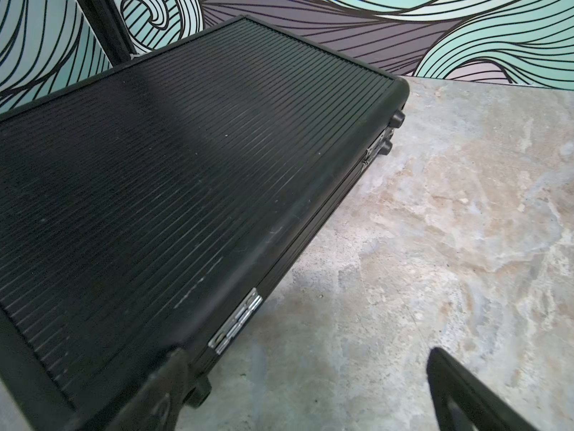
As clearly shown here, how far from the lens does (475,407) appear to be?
2.45 inches

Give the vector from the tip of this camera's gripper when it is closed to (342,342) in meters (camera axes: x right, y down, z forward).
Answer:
(0.029, 0.026, 0.061)

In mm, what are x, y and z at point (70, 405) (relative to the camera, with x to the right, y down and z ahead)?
(-79, 65, 94)

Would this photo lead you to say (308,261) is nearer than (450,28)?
Yes

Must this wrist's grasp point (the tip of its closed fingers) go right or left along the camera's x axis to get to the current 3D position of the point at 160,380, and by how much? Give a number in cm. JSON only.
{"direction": "left", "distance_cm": 4.9}

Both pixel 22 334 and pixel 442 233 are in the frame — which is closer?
pixel 22 334

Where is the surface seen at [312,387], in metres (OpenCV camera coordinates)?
(0.016, 0.097, 0.143)

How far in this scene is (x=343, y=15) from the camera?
341mm

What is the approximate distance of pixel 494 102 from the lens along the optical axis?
306mm

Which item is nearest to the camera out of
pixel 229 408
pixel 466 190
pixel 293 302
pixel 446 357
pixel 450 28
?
pixel 446 357

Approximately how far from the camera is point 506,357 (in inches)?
5.77

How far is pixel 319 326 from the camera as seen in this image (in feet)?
0.528

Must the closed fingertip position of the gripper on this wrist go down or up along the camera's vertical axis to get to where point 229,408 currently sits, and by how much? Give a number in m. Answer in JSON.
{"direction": "down", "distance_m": 0.051}

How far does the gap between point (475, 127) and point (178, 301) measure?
35.0 centimetres

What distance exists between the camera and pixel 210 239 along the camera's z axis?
13.3 centimetres

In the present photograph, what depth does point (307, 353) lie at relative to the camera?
0.153 metres

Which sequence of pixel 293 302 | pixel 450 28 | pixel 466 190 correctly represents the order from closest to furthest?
pixel 293 302 < pixel 466 190 < pixel 450 28

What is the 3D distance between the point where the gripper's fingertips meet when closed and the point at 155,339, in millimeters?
63

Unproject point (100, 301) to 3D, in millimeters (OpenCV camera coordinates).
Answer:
(-84, 37, 115)

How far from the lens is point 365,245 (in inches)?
7.62

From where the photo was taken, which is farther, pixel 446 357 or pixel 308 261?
pixel 308 261

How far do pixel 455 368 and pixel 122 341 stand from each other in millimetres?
127

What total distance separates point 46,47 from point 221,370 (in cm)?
39.1

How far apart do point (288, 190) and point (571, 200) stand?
0.933ft

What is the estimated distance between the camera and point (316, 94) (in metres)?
0.205

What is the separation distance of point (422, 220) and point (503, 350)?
3.98 inches

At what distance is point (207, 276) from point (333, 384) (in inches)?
3.86
